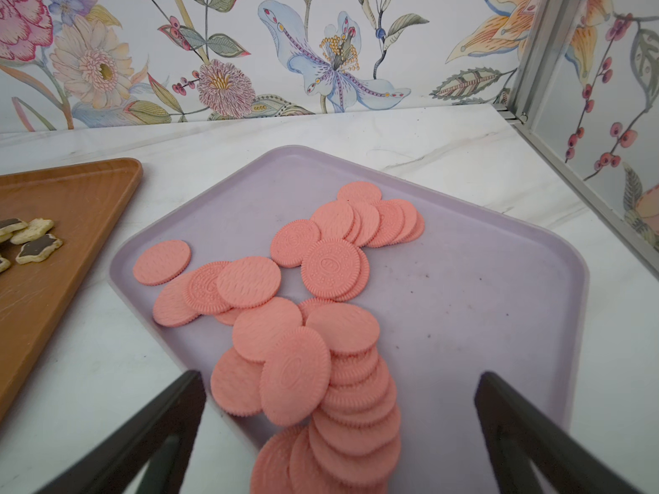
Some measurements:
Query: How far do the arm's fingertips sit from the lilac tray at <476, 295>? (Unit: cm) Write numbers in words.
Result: Fourteen centimetres.
